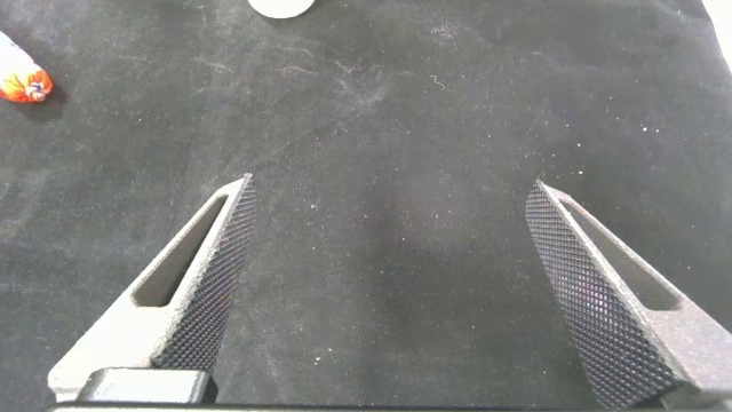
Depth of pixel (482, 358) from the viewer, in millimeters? Close to 256 mm.
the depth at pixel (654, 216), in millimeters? I'd estimate 265 mm.
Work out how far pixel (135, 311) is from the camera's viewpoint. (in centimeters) It's about 8.1 cm away.
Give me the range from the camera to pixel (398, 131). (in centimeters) Around 33.3 cm.
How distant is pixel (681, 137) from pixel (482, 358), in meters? I get 0.227 m.
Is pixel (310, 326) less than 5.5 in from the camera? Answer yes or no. No.
